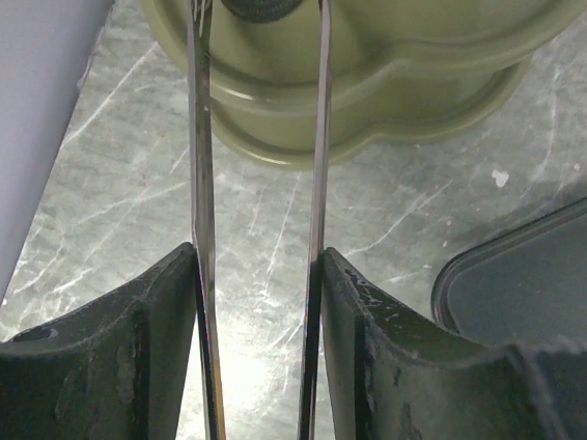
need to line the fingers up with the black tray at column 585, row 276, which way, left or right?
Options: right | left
right
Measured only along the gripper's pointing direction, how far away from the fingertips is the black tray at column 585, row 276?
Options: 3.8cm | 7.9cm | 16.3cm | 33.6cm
7.9cm
